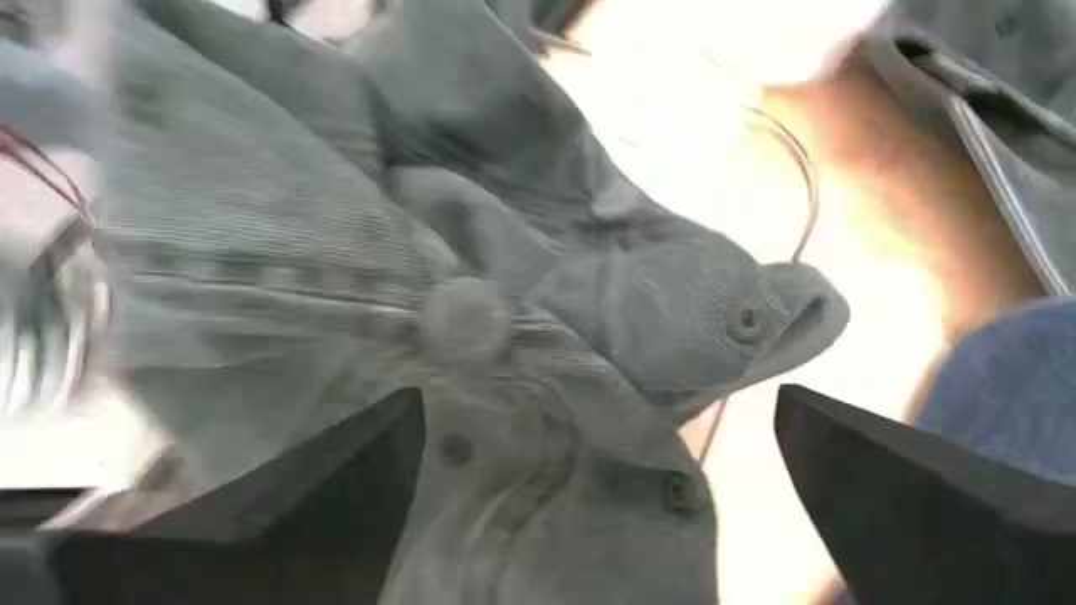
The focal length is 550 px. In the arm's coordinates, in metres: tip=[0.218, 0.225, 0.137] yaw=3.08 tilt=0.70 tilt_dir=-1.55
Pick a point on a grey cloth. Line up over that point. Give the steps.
Grey cloth: pixel (992, 94)
Where the gripper would land: (592, 403)
Gap right in the picture ~ 0.184 m
Gap up in the picture ~ 0.153 m
Picture right, in the arm's axes = (cos(yaw), sin(yaw)) = (cos(3.08), sin(3.08)) = (-0.998, 0.062)
Picture up, in the arm's axes = (-sin(yaw), cos(yaw)) = (-0.062, -0.998)
Move = gap right * picture right + gap up * picture up = 0.184 * (-0.998, 0.062) + 0.153 * (-0.062, -0.998) = (-0.193, -0.141) m
Target = tip + move = (0.218, 0.225) + (-0.193, -0.141) = (0.025, 0.084) m
Distance to move = sqrt((-0.193)**2 + (-0.141)**2) = 0.239 m
Lined up before moving (within 0.02 m)? 0.239 >= 0.02, so no
